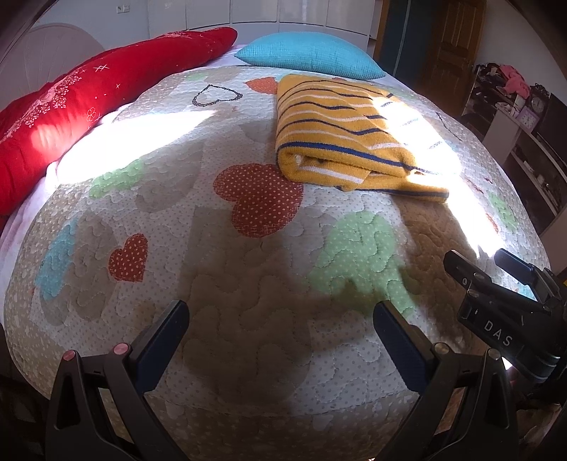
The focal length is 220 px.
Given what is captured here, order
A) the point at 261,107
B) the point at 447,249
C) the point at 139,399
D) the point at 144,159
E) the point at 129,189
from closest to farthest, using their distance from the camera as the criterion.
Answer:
the point at 139,399 < the point at 447,249 < the point at 129,189 < the point at 144,159 < the point at 261,107

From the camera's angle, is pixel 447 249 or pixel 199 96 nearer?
pixel 447 249

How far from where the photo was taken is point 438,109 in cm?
43.2

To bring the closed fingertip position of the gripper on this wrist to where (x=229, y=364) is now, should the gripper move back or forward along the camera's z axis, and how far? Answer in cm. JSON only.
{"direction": "back", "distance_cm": 2.2}

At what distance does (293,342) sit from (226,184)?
147 millimetres

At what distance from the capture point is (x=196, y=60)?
0.554 meters

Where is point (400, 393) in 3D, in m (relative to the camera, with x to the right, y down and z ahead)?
(0.078, 0.102, 0.099)

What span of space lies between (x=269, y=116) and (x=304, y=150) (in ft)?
0.551

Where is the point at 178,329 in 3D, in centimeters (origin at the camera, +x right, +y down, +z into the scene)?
(-5.1, 4.5, 9.2)

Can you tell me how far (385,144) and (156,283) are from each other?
23.0cm

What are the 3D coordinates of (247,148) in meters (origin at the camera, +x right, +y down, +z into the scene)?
(-0.039, -0.104, 0.238)

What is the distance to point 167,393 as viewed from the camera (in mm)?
92

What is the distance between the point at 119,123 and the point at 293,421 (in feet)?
1.615

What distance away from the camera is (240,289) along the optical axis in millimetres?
137

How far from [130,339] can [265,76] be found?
56.0 centimetres

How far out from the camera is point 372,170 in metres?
0.185

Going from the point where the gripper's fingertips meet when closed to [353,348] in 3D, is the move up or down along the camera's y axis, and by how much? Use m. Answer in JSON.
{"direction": "down", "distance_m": 0.034}

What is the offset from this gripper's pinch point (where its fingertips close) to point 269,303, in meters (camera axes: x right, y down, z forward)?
(-0.007, 0.007, 0.002)

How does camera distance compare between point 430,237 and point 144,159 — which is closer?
point 430,237

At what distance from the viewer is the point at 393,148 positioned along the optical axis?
0.179 m

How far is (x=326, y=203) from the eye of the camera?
7.33 inches

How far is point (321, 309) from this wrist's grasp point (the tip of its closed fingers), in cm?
2.8

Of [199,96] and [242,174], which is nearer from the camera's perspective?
[242,174]

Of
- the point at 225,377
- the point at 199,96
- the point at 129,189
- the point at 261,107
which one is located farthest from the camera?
the point at 199,96

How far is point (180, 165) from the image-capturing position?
0.711 feet

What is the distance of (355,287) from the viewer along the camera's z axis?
14.1 cm

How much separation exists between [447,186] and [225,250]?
0.237 m
